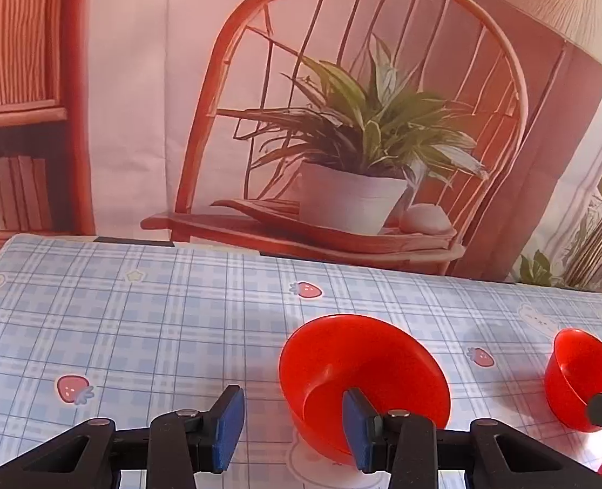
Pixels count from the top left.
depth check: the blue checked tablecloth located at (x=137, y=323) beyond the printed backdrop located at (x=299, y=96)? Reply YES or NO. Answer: NO
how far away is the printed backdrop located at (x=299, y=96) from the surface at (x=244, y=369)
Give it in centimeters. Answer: About 29.0 centimeters.
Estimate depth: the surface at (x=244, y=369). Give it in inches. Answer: Somewhere near 11.5 inches.
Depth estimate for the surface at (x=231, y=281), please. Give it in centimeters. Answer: Close to 37.4 centimeters.
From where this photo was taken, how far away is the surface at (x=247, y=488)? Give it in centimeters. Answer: 21.4 centimeters, roughly.
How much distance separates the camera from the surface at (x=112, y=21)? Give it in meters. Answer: I'd estimate 0.337 meters.
